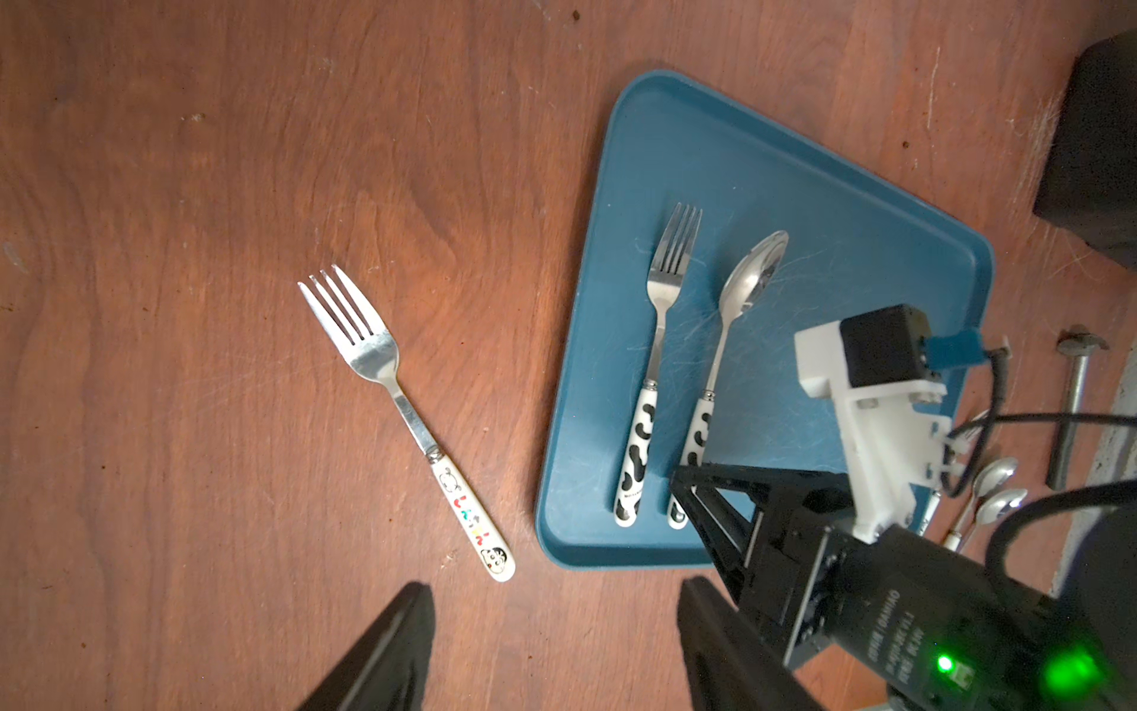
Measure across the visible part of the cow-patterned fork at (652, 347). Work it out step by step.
Real size ≈ 18.1 cm
Endpoints: (616, 521), (683, 205)
Size in pixels = √((683 - 616)² + (521 - 205)²) = 323 px
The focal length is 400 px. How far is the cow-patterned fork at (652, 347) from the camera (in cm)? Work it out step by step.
Distance from the camera = focal length · real size / size in pixels = 400 · 18.1 / 323 = 22.4 cm
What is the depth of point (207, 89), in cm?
15.6
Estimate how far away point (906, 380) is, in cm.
15.5
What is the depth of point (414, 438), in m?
0.21
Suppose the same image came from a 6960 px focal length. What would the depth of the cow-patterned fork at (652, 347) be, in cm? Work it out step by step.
Distance from the camera = focal length · real size / size in pixels = 6960 · 18.1 / 323 = 390.0 cm
